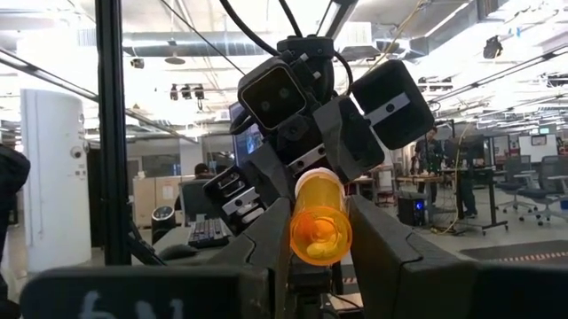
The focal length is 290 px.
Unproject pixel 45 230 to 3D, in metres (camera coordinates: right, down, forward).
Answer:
(-3.012, 0.871, 3.519)

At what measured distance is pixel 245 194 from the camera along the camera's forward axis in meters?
0.240

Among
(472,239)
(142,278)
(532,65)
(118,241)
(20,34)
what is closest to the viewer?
(142,278)

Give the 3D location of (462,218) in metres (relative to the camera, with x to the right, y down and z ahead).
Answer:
(2.733, 0.903, 4.450)

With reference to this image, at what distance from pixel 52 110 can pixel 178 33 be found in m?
1.886

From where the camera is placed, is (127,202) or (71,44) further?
(71,44)

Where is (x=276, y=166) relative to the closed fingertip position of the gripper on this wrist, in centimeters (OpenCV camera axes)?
(-1.9, -1.5, 9.9)

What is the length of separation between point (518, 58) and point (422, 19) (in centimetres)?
198.5

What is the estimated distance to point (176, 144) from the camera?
5.119m

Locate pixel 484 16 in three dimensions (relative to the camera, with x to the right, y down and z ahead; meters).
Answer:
(2.374, -1.752, 3.433)

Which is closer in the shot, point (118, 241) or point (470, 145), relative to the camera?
point (118, 241)

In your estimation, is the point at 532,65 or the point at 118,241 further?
the point at 532,65

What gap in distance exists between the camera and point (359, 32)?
11.836 feet

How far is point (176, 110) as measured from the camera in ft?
16.268

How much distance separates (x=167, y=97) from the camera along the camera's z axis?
192.85 inches

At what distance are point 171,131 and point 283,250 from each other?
5343 millimetres

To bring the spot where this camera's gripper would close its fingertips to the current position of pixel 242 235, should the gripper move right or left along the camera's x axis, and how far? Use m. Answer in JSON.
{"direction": "left", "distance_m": 0.022}

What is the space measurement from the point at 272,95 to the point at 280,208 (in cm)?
16.1

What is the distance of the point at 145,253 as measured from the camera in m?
0.538

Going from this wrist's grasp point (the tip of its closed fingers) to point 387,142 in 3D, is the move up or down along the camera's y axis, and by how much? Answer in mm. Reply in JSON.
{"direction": "up", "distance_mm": 34}

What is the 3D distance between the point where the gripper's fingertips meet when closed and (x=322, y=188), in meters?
0.010

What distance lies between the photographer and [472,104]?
5.027 metres

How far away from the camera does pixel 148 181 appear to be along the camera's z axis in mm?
4811

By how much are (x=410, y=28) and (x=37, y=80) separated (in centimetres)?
498.8

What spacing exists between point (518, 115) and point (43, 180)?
7350 mm

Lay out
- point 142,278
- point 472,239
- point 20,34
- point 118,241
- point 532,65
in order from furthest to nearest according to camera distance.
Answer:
point 532,65
point 472,239
point 20,34
point 118,241
point 142,278

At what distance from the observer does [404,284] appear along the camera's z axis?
6.1 centimetres
